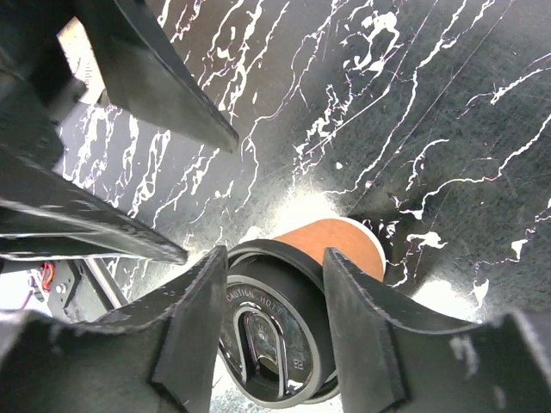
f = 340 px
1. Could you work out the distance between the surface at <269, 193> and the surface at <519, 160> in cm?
About 17.6 cm
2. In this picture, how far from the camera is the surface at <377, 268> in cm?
About 21.3 cm
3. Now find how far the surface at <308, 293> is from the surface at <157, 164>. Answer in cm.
About 28.4 cm
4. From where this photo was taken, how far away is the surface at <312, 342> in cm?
About 14.0 cm
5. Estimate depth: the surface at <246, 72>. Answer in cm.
About 30.1 cm
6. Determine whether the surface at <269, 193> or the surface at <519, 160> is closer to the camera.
The surface at <519, 160>
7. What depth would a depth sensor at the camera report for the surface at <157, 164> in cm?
About 37.3 cm
